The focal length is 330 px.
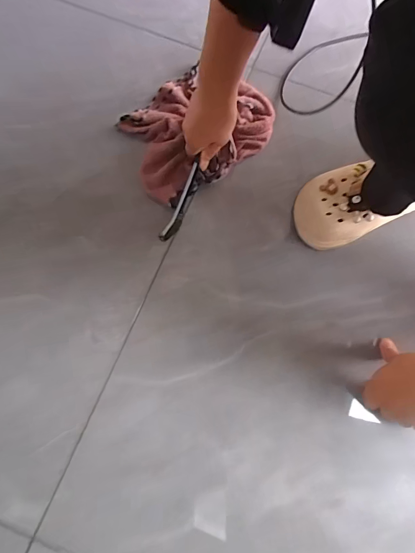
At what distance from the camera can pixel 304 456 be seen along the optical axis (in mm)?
412

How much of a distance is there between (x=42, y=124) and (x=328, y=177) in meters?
0.460

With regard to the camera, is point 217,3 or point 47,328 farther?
point 47,328

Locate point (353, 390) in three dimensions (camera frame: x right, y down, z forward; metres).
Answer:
(0.193, 0.150, 0.430)

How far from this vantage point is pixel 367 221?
43.4 cm

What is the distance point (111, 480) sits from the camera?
15.75 inches

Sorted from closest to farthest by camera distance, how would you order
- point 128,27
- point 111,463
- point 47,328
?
point 111,463 < point 47,328 < point 128,27

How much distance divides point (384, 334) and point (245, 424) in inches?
8.88

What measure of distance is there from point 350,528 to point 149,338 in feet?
1.101

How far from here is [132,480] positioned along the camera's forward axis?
1.312 ft

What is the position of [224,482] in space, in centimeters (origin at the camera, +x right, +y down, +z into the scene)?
(2.1, 25.4, 40.2)

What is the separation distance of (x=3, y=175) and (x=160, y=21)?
0.397 meters

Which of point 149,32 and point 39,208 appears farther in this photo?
point 149,32

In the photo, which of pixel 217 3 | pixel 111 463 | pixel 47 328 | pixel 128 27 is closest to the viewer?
pixel 217 3

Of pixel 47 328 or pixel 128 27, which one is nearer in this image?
pixel 47 328

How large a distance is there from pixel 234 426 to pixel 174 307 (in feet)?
0.573

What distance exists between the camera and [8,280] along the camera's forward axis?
0.458 meters

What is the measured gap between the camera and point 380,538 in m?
0.388

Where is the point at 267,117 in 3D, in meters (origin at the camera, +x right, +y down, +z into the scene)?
(0.092, -0.246, 0.505)

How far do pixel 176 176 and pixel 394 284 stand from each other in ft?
1.162

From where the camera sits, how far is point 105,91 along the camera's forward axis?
54.2 centimetres

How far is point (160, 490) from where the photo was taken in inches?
15.67

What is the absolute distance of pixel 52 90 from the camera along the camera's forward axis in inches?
20.85
